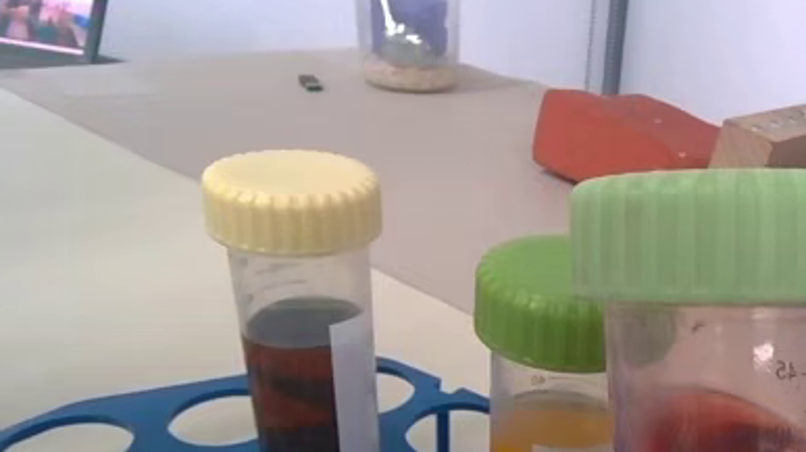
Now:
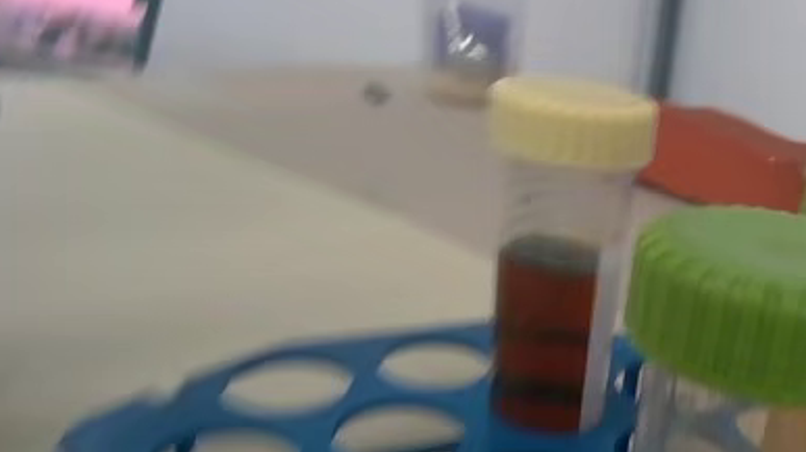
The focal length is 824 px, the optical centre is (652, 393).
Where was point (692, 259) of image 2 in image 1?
moved
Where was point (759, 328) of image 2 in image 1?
moved
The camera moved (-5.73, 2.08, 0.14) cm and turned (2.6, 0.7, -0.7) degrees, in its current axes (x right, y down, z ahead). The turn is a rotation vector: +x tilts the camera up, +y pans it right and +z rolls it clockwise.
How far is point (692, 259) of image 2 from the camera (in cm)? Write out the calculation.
Match in image 1: it moved, so can't triangulate
Estimated depth ≈ 9.3 cm
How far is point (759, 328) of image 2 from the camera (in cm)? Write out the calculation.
Match in image 1: it moved, so can't triangulate
Estimated depth ≈ 8.9 cm
